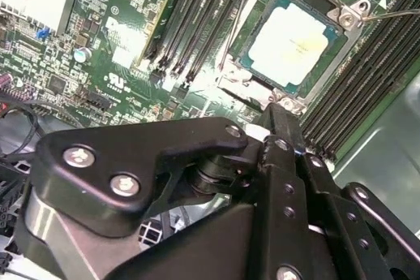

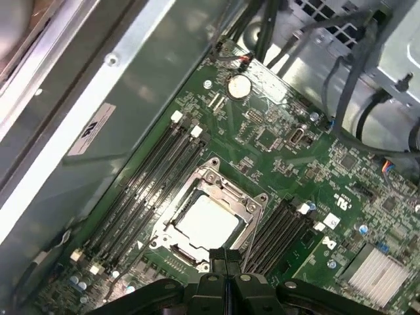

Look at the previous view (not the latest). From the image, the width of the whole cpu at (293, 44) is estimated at 5.7 centimeters.
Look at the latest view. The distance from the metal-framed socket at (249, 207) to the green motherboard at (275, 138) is 6.8 centimeters.
